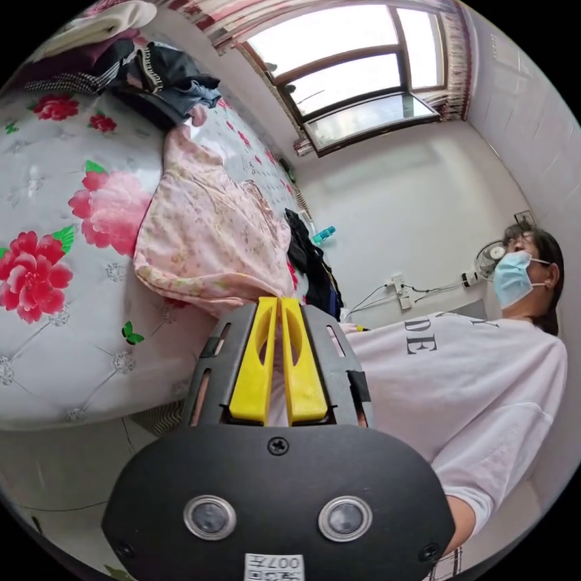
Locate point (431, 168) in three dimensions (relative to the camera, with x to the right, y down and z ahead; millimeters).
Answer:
(1469, -1275, 1443)

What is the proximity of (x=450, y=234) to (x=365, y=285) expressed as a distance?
3.221 ft

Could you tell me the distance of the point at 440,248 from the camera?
4.650 ft

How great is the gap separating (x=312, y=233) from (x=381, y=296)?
2.841 ft

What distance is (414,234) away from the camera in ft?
5.00

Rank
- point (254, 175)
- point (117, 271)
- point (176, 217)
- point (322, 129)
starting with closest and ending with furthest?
point (117, 271)
point (176, 217)
point (254, 175)
point (322, 129)

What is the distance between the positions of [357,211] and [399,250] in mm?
559

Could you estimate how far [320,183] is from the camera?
75.64 inches

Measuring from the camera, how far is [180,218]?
1.088 ft

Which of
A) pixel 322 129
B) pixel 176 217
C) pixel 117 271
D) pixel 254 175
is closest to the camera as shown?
pixel 117 271

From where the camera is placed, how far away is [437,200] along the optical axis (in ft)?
4.70

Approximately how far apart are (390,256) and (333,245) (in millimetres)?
549

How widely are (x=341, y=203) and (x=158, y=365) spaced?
2.01 metres

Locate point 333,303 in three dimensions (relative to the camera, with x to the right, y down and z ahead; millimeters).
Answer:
(267, 76, 1168)

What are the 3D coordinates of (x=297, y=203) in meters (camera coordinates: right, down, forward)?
(0.074, -0.848, 1.772)

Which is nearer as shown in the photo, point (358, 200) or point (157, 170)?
point (157, 170)

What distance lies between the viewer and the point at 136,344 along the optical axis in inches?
8.76

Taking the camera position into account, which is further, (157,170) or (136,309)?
(157,170)

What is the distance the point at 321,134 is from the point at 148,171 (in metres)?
2.05

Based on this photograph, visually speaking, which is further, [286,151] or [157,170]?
[286,151]

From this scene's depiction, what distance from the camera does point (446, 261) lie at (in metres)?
1.39

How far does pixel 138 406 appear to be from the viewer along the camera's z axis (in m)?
0.20

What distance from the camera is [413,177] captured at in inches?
60.10
